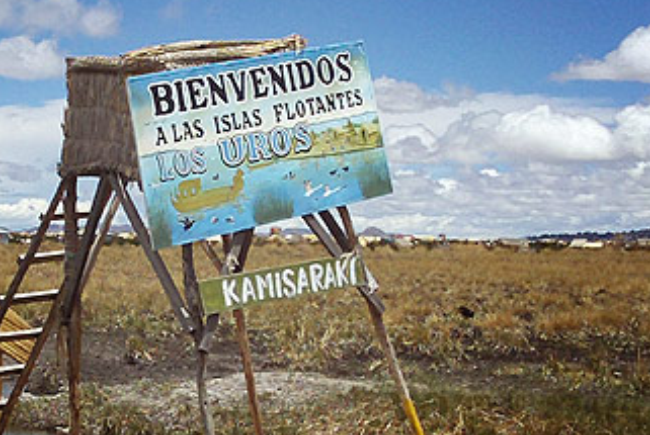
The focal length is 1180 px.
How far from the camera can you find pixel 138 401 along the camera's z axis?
18428 mm

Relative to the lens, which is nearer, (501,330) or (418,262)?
(501,330)

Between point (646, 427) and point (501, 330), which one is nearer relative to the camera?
point (646, 427)

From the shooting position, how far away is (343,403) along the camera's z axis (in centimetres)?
1733

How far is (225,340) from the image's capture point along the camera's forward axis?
25.4m

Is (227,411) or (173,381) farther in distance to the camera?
(173,381)

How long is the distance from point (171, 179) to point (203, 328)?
1.08m

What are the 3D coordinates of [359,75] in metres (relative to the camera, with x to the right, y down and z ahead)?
(0.26, -1.10, 9.35)

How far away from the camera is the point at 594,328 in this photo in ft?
91.8

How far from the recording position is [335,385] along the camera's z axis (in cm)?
1924

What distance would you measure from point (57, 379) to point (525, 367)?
28.9 ft

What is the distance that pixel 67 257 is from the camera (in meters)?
9.82

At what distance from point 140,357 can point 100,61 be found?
46.8ft

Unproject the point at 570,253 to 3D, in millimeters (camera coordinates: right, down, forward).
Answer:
(13162, 2014, 65339)

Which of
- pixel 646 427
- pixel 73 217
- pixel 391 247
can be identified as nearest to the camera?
pixel 73 217

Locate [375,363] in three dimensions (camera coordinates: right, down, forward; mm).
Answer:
(961, 2769, 22492)

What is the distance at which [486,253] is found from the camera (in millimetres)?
63134

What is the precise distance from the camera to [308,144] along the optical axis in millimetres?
8986

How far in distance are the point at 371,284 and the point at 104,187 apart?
227cm

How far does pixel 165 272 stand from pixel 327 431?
24.1 feet

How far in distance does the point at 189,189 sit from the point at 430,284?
31.6 metres

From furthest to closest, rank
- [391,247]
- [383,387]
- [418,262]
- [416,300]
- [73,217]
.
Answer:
1. [391,247]
2. [418,262]
3. [416,300]
4. [383,387]
5. [73,217]

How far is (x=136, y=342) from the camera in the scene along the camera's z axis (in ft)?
78.1
